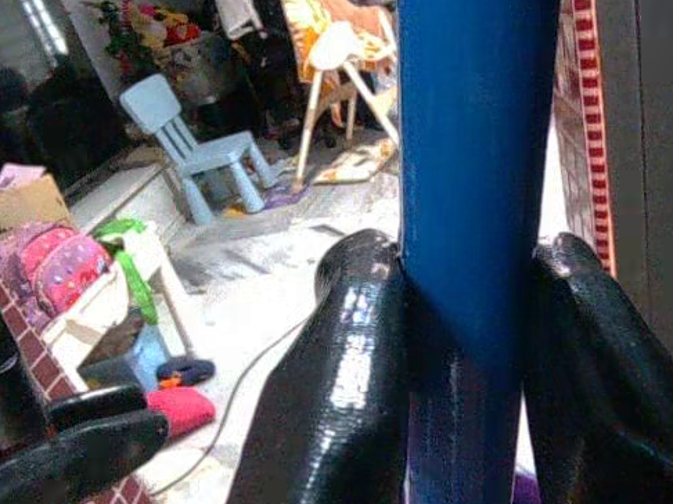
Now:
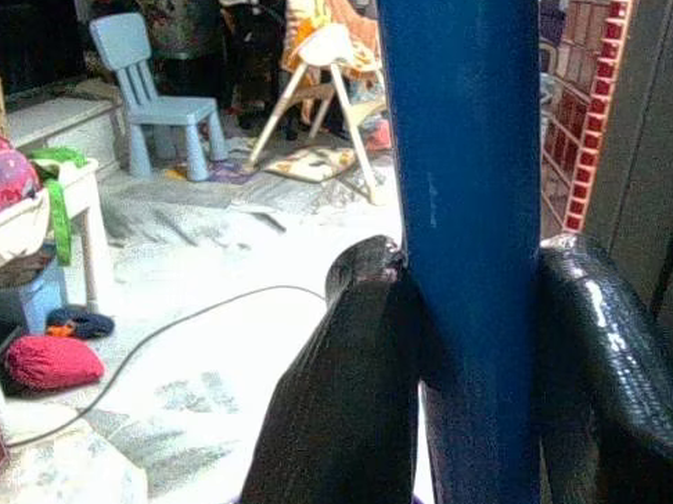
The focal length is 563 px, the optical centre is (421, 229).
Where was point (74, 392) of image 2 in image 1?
[195, 434]
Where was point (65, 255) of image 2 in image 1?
[151, 315]
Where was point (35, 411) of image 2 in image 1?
[167, 459]
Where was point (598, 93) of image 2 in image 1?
[579, 10]
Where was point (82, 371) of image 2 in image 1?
[197, 414]
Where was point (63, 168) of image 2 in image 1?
[126, 238]
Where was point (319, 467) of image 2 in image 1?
on the gripper
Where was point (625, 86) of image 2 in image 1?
out of view
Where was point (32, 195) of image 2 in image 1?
[107, 270]
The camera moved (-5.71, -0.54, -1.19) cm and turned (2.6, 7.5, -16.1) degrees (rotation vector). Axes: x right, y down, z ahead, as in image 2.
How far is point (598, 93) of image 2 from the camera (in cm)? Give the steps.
Match in image 1: (579, 10)
Lens distortion: small
With the camera's turn undone = (579, 10) rotated by (-2.6, -7.5, 16.1) degrees = (549, 85)
Disparity in x = 549 - 598 = -49 px
Pixels from centre = 549 - 421 = 128 px
Depth = (focal length * move right - pixels from centre * move ahead) / disparity = (563 * (-5.71) - 128 * (-1.19)) / (-49) = (-3214.73 - (-152.32)) / (-49) = -3062.41 / (-49) = 62.5 cm
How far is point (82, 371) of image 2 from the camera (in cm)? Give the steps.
Match in image 1: (197, 414)
Lens distortion: small
With the camera's turn undone = (197, 414) rotated by (-2.6, -7.5, 16.1) degrees = (52, 370)
Disparity in x = 52 - 82 = -30 px
Pixels from centre = 52 - 421 = -369 px
Depth = (focal length * move right - pixels from centre * move ahead) / disparity = (563 * (-5.71) - (-369) * (-1.19)) / (-30) = (-3214.73 - 439.11) / (-30) = -3653.84 / (-30) = 121.8 cm
